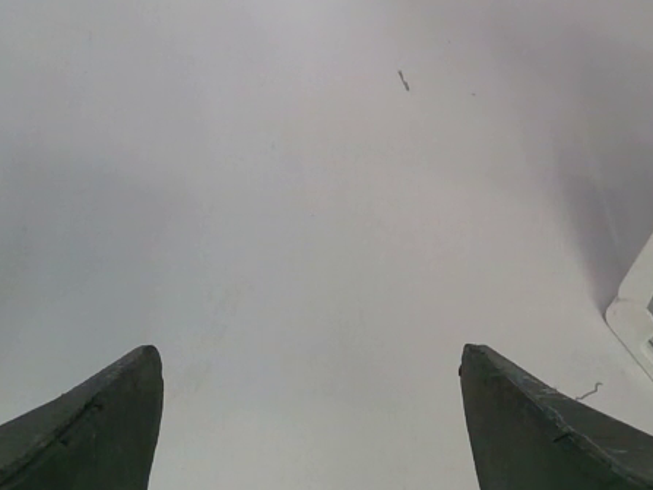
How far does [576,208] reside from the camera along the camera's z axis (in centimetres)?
36.2

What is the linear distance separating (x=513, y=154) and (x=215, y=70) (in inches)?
6.69

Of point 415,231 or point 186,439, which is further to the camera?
point 415,231

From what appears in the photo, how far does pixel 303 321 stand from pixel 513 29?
24.8 centimetres

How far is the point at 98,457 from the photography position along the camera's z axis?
0.103 metres

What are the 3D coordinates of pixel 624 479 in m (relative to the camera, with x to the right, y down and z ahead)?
(0.035, 0.028, 0.073)

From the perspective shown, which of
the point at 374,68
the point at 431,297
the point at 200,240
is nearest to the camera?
the point at 200,240

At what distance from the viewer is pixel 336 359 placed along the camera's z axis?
0.871 ft

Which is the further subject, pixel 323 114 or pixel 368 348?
pixel 323 114

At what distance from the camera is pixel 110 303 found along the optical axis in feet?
0.777

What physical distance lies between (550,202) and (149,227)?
0.221 meters

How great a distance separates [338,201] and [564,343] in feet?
0.452

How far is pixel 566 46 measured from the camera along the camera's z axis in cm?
41.7

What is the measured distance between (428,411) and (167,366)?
0.115 metres

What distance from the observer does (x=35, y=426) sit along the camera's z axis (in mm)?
94

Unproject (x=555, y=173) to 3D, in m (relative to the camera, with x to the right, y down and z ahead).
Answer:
(0.131, -0.040, 0.366)

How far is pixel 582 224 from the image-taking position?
35.8cm

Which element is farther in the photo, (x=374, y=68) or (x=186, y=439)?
(x=374, y=68)

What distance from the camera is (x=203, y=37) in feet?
0.995

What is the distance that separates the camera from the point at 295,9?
1.095ft

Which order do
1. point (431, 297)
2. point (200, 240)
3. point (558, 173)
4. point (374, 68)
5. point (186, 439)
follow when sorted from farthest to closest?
point (558, 173) > point (374, 68) > point (431, 297) > point (200, 240) > point (186, 439)

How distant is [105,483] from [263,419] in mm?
139

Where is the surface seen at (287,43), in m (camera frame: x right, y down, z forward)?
(-0.020, -0.100, 0.322)
